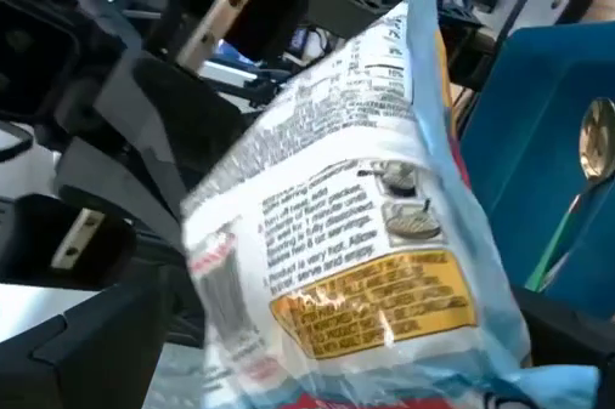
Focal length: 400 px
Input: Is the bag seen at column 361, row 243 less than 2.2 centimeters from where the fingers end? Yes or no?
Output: no
